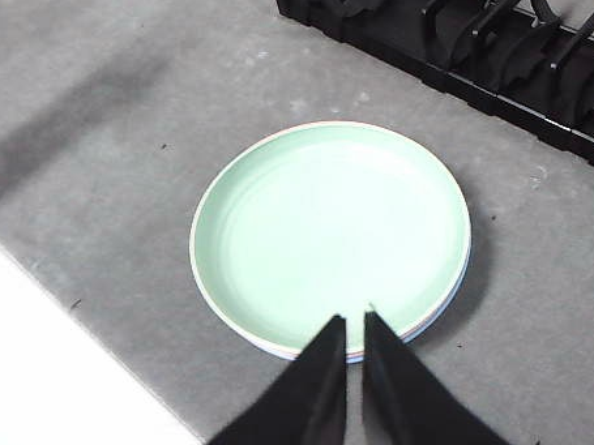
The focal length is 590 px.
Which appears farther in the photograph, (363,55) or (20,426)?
(363,55)

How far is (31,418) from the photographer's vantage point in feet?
1.434

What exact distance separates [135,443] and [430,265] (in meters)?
0.233

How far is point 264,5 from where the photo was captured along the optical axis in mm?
631

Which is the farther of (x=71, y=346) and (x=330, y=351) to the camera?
(x=71, y=346)

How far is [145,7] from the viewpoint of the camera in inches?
26.30

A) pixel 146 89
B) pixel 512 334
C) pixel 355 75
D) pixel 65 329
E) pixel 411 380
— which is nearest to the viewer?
pixel 411 380

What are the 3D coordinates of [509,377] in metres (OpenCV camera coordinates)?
(0.140, 0.102, 0.382)

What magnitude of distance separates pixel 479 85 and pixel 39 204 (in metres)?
0.396

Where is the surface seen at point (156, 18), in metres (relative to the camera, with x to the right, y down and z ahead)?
(-0.153, -0.223, 0.653)

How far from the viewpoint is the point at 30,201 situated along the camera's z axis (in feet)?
1.791

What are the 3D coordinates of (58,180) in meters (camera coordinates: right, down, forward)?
(-0.213, -0.038, 0.553)

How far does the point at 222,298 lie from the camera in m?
0.428

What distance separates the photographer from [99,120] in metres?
0.585

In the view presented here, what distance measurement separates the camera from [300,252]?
0.453 m

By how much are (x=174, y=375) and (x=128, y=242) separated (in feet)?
0.414

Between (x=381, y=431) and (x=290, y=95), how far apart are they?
485 millimetres

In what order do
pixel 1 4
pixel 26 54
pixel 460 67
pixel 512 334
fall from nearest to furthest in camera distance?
1. pixel 512 334
2. pixel 460 67
3. pixel 26 54
4. pixel 1 4

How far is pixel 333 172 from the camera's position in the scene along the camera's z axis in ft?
1.581

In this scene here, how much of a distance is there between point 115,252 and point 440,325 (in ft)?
0.877

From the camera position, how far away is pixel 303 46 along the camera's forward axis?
23.12 inches

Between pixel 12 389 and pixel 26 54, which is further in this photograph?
pixel 26 54

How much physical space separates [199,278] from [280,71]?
0.807ft
